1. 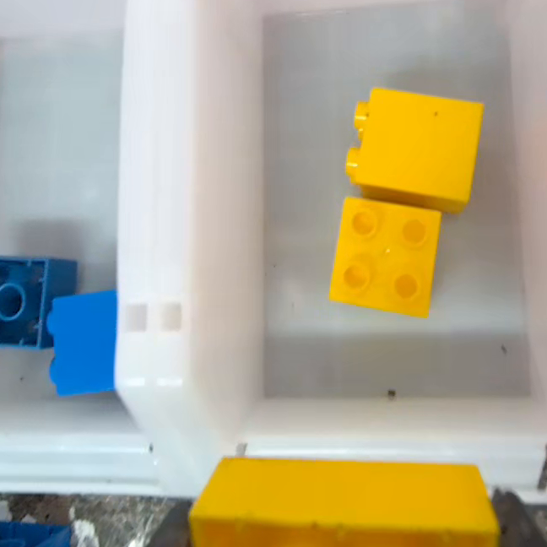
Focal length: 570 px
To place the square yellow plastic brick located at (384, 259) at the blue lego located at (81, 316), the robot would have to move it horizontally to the left in the image.
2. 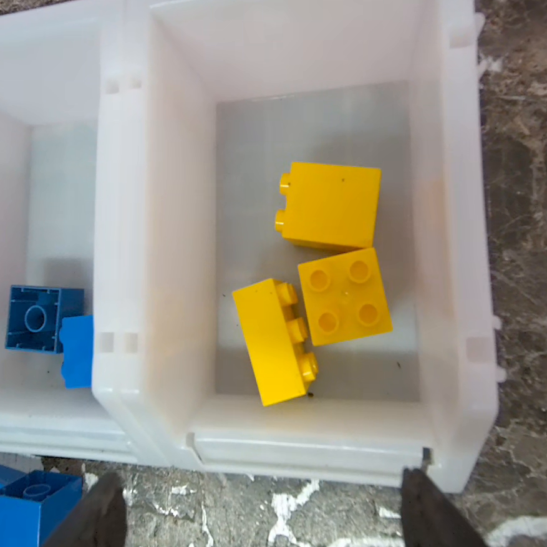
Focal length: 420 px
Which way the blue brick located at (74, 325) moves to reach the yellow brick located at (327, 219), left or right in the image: right.
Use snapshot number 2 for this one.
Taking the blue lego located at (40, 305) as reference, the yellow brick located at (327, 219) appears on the right side in the photo.
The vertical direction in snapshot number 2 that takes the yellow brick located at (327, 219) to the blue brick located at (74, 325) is down.
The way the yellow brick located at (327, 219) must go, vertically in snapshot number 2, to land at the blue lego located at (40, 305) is down.
